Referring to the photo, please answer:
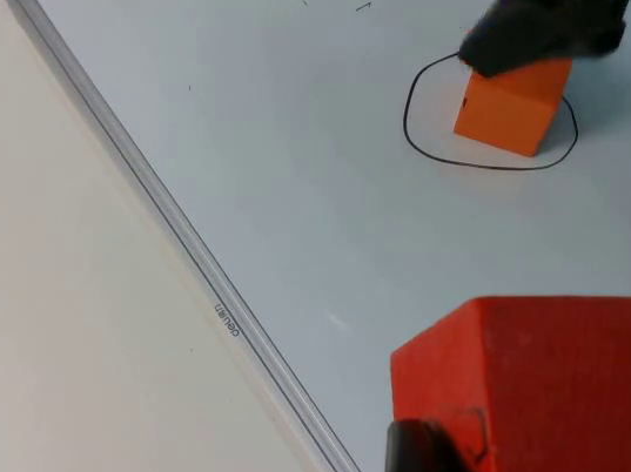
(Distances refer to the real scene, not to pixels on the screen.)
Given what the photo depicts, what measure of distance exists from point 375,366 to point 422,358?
0.26 meters

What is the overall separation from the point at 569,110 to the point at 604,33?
17.5 centimetres

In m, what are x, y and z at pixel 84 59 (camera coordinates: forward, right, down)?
(0.477, -0.149, -0.114)

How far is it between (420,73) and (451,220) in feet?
0.35

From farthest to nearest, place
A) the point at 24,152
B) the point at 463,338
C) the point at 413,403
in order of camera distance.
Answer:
the point at 24,152 > the point at 413,403 > the point at 463,338

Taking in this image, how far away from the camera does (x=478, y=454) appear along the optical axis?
0.325 ft

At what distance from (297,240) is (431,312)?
0.09 m

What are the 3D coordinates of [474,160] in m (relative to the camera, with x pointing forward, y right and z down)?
(0.440, 0.097, -0.046)

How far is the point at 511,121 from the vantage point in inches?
16.40

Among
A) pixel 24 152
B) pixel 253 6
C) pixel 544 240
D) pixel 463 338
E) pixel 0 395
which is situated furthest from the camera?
pixel 253 6

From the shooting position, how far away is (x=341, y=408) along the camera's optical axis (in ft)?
1.23

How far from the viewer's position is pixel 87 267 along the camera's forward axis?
0.41m

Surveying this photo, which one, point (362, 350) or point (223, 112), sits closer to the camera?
point (362, 350)

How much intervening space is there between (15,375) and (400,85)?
0.28 m

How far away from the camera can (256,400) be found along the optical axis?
1.239 feet

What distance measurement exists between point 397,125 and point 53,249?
8.58 inches

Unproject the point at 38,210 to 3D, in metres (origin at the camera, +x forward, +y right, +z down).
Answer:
(0.430, -0.162, -0.015)

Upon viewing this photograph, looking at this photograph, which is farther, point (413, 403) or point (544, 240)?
point (544, 240)

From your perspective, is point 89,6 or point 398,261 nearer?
point 398,261

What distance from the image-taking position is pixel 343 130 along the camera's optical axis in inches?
17.73

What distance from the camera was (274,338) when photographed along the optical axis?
1.284 feet

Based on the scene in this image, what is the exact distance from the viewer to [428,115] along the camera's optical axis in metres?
0.46

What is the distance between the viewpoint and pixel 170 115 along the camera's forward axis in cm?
45.7
